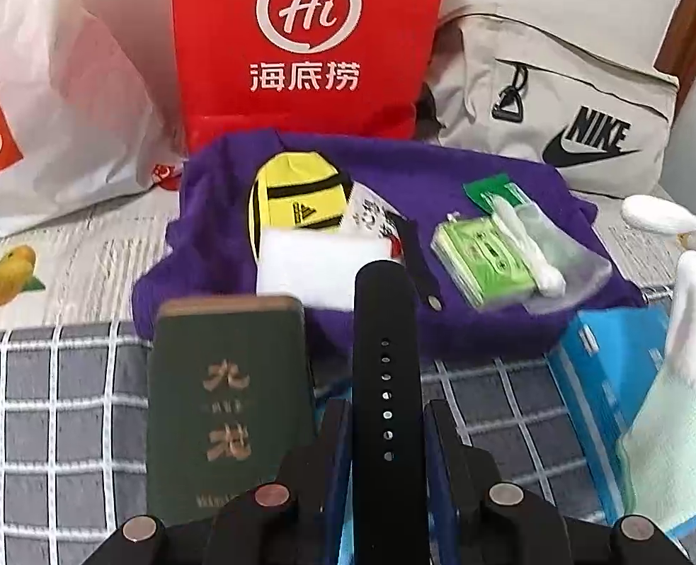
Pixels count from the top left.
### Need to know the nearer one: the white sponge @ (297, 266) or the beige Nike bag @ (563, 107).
white sponge

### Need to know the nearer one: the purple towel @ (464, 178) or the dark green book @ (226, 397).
dark green book

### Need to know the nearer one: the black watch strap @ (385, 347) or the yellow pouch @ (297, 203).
black watch strap

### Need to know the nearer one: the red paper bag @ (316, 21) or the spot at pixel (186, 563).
spot at pixel (186, 563)

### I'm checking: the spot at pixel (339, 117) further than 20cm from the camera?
yes

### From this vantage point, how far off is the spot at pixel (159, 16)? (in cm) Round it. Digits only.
36

